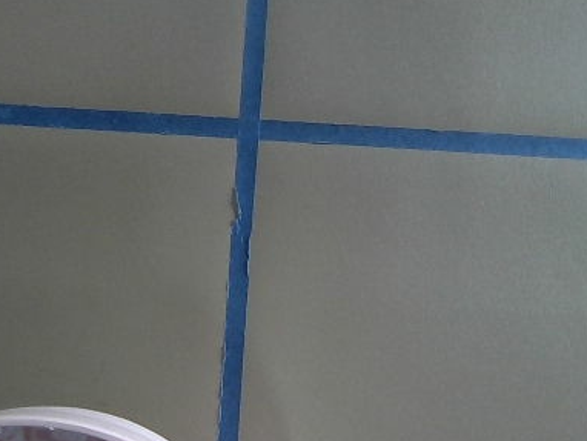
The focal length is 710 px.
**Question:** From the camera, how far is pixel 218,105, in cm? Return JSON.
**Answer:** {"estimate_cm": 34.7}

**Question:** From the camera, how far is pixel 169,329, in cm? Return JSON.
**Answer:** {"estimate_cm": 34.9}

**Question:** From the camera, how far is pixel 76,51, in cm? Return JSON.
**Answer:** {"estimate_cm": 34.0}

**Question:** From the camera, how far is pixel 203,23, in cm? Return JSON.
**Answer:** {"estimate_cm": 34.4}

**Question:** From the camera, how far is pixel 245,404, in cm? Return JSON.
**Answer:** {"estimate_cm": 35.3}

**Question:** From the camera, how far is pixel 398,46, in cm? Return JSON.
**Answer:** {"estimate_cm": 35.2}

